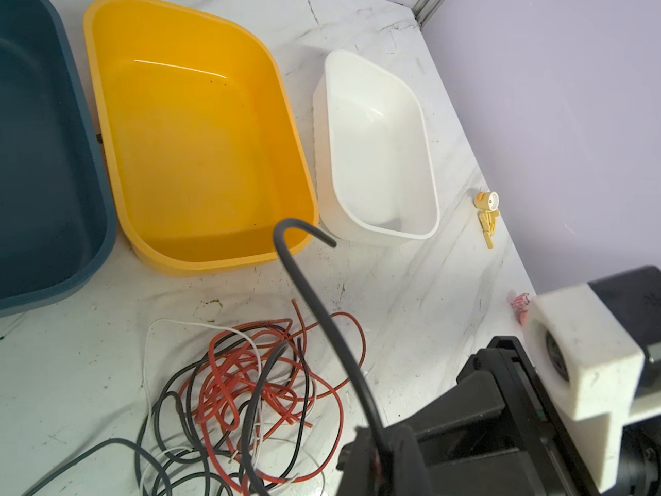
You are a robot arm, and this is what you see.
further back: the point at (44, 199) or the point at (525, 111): The point at (525, 111).
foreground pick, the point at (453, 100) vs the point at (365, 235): The point at (365, 235).
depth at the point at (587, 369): 4 inches.
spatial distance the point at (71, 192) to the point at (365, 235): 11 inches.
